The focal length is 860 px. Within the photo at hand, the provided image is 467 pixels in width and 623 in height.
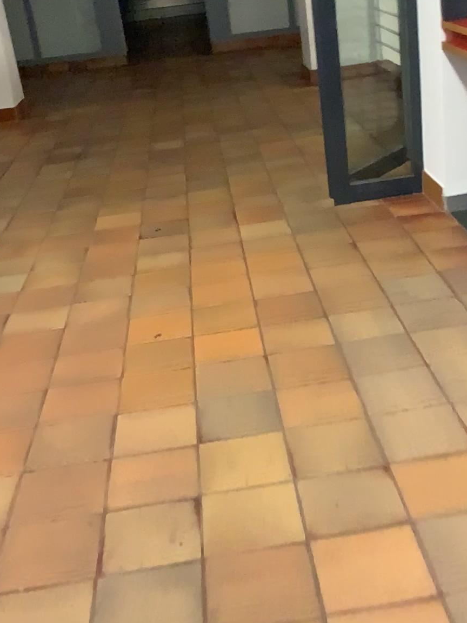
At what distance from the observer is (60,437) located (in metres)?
2.65

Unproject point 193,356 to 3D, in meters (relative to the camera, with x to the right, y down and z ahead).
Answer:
(-0.14, 0.16, 3.03)

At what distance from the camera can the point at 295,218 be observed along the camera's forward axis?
4.27 m

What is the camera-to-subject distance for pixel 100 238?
14.2ft

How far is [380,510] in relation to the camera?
2133 millimetres

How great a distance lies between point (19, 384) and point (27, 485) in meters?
0.64

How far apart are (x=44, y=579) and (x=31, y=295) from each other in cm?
188

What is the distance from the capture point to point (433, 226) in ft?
12.9

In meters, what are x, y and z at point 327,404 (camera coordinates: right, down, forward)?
(0.29, 0.28, 2.63)

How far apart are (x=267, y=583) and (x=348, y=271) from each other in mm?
1840

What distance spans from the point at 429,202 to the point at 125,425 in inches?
88.1

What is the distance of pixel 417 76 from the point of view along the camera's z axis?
13.6 feet

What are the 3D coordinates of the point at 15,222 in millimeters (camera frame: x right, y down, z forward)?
(-1186, -487, 4732)

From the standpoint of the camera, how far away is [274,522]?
215 cm

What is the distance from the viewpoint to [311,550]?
6.67ft

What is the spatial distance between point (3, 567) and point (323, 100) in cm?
279

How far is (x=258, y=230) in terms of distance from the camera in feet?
13.7
